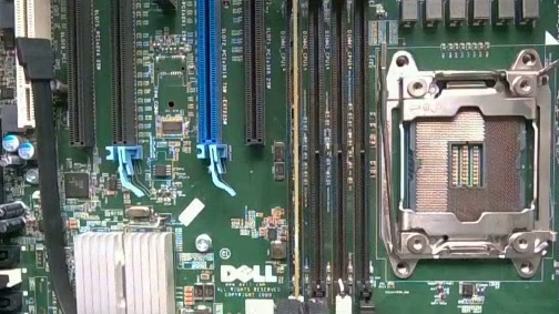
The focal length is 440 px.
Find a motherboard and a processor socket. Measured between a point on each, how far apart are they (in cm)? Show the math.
Motherboard: pixel (310, 109), depth ≈ 19.9 cm
Processor socket: pixel (467, 139), depth ≈ 19.5 cm
Difference across the image ≈ 7.2 cm
Depth difference = 19.9 − 19.5 = 0.4 cm
Distance = √(difference across the image² + depth difference²) = √(7.2² + 0.4²) = 7.2 cm
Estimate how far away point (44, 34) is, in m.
0.200
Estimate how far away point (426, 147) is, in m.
0.196
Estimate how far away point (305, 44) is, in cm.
19.9
